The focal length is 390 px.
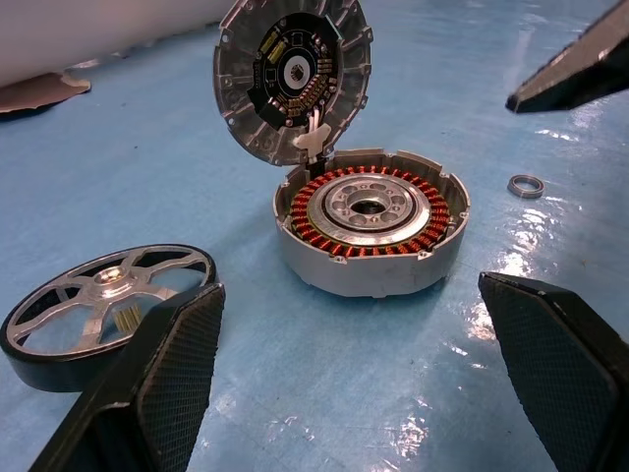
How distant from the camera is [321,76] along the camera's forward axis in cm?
20.0

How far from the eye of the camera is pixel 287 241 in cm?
17.3

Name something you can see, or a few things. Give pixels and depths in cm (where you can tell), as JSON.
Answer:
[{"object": "small loose silver ring", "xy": [526, 185]}, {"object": "round grey ribbed lid", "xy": [292, 73], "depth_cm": 18.8}, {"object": "short round silver-grey motor housing", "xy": [371, 230], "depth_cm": 17.6}]

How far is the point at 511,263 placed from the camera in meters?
0.199

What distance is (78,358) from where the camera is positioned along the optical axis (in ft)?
0.423

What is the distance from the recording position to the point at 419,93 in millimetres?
363

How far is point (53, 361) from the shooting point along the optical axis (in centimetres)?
12.8

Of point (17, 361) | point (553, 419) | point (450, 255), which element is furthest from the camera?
point (450, 255)

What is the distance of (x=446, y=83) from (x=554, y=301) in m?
0.357

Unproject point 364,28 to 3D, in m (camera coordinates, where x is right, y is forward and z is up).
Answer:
(0.025, 0.197, 0.111)

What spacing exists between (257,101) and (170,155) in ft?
0.450

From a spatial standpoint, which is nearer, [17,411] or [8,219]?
[17,411]

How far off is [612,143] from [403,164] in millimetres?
185

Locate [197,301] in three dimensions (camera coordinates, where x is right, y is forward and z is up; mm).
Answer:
(-26, 87, -13)

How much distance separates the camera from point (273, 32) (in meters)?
0.172

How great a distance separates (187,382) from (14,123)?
16.13 inches

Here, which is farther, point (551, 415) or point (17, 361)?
point (17, 361)

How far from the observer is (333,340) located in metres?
0.172
